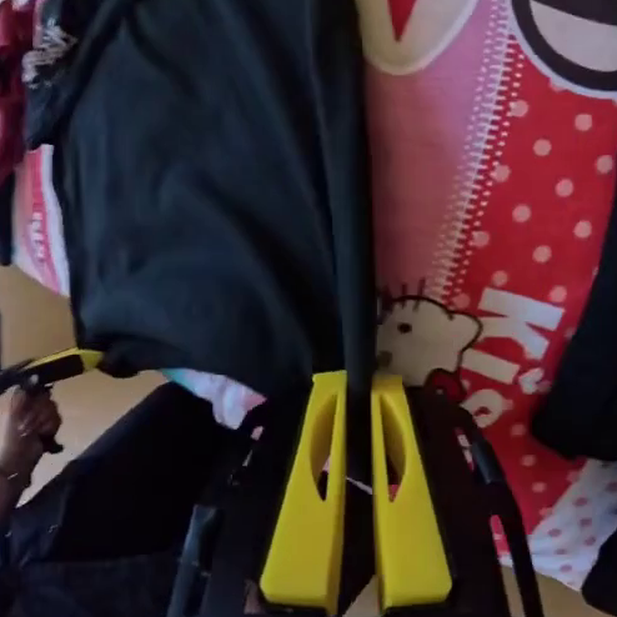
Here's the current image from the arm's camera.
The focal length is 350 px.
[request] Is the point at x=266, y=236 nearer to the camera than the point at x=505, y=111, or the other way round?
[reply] The point at x=505, y=111.
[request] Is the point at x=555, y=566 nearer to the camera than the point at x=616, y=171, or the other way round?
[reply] The point at x=616, y=171.
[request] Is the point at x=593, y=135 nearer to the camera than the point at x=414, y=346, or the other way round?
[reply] The point at x=593, y=135.
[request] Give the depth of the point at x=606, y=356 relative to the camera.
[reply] 10 centimeters.
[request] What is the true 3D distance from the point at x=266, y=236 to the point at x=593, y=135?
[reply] 16 centimeters.
